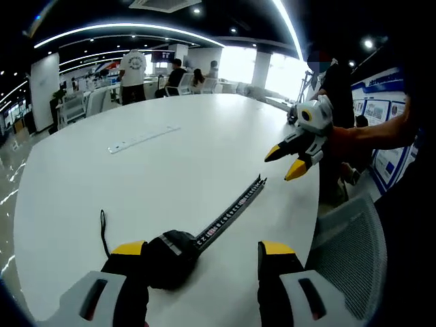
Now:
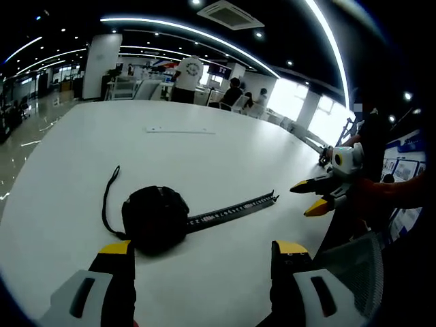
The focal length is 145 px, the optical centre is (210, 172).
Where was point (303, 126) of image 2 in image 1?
[259, 86]
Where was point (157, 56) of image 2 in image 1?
[97, 61]
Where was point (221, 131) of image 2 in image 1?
[184, 122]
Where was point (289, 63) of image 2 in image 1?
[233, 30]
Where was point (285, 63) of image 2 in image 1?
[228, 31]
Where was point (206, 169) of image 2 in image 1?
[188, 175]
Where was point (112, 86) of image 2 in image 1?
[61, 109]
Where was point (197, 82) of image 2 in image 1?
[143, 74]
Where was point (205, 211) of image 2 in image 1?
[206, 225]
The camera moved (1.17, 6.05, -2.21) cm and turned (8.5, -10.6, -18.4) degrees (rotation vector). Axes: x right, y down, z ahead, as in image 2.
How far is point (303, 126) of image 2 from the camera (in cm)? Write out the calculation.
In image 1: (259, 86)
Lens distortion: too large to triangulate
Depth by eye ≈ 449.1 cm
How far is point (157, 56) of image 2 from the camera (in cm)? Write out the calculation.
In image 1: (97, 61)
Lens distortion: too large to triangulate
Depth by eye ≈ 450.8 cm
